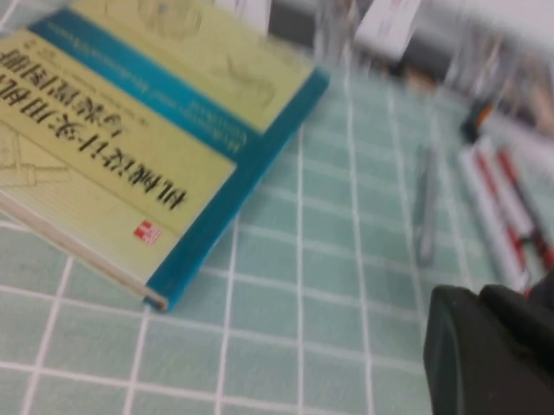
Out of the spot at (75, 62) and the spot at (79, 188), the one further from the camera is the spot at (75, 62).
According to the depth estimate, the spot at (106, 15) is 39.5 cm from the camera.
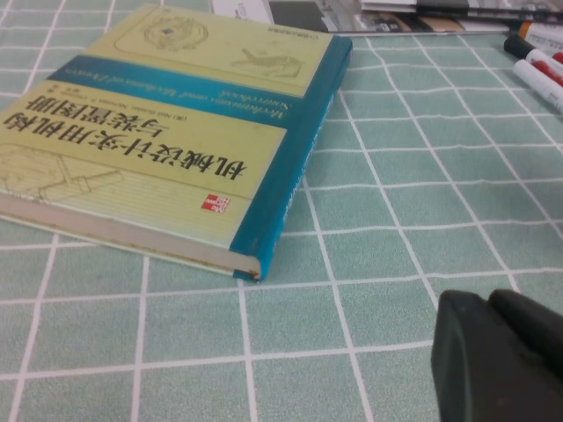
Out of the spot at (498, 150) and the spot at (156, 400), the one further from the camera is the spot at (498, 150).
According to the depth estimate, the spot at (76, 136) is 32.6 cm from the camera.
